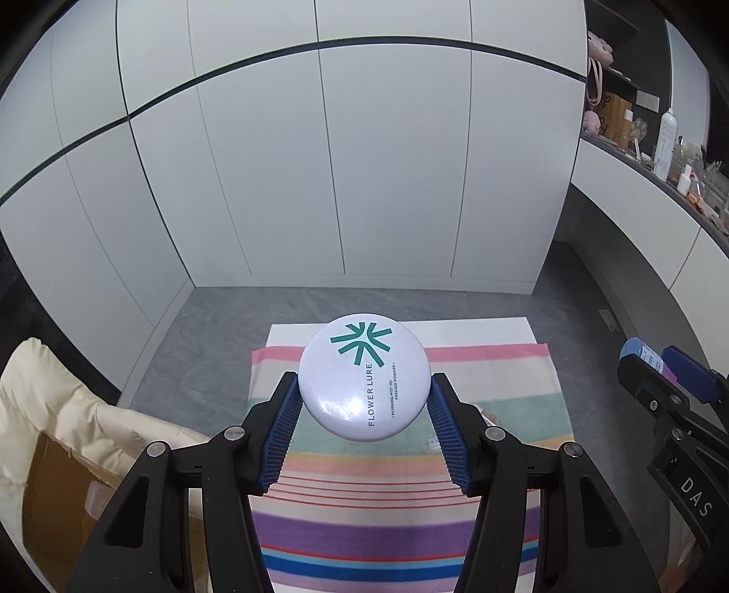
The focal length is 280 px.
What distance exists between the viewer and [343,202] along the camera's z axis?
0.99 metres

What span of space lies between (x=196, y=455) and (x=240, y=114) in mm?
1066

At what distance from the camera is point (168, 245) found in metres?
1.16

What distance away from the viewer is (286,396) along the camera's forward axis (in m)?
0.10

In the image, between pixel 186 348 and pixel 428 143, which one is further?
pixel 186 348

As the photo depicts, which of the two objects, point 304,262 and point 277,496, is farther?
point 304,262

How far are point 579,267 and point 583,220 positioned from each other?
32.8 centimetres

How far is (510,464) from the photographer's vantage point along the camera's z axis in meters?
0.06

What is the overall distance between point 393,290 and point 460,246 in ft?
1.22

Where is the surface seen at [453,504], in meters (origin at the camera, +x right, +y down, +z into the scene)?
(0.127, 0.275, 0.309)

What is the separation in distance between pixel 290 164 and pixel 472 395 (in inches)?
36.32

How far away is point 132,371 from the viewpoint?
929 millimetres

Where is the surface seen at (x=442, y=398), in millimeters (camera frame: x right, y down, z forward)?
(30, 34, 99)

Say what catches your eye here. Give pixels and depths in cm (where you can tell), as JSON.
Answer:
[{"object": "grey floor", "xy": [219, 329], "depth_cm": 117.9}, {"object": "cream cushion", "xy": [55, 411]}, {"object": "brown box", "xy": [41, 502]}, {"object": "round white compact", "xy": [363, 377], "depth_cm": 11.3}, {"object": "striped cloth", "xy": [401, 511], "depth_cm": 31.1}]

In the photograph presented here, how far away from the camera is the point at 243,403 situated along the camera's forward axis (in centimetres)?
92.0

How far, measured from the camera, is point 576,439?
70.6 cm

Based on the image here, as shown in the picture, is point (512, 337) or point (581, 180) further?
point (581, 180)

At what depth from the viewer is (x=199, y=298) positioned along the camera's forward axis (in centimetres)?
133.5
